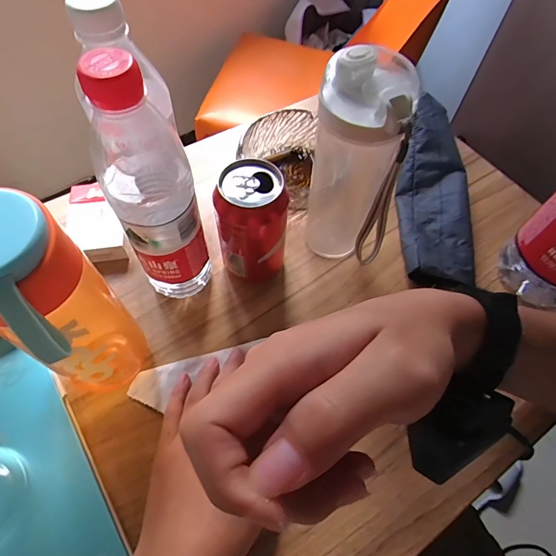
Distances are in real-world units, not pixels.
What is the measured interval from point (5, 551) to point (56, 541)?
32 millimetres

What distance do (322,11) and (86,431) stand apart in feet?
4.61

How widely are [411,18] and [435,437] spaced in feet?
3.42

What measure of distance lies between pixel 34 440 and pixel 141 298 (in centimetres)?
14.6

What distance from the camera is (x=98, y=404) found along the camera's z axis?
327mm

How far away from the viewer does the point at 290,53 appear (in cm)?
101.5

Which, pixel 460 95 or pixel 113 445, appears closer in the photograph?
pixel 113 445

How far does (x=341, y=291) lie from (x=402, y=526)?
206 mm

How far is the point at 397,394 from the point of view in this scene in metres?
0.12

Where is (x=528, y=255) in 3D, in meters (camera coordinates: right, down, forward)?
(0.237, -0.021, 0.360)

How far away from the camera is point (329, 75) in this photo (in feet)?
0.88

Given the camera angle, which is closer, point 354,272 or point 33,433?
point 33,433

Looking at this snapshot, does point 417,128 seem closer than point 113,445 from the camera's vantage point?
No

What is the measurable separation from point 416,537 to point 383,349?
0.24 metres

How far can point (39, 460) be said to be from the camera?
0.939 ft

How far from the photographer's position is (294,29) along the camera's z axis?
1243mm

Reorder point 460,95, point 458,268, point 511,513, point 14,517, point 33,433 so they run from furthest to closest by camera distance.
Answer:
point 460,95, point 511,513, point 458,268, point 33,433, point 14,517

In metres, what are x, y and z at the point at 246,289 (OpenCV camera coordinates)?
(-0.033, 0.012, 0.390)

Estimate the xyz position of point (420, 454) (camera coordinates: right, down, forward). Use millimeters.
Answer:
(77, 96, 206)

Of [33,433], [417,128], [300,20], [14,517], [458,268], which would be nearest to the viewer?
[14,517]

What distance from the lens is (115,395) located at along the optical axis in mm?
331

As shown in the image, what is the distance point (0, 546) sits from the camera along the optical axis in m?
0.26

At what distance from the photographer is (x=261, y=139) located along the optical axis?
47.7 centimetres
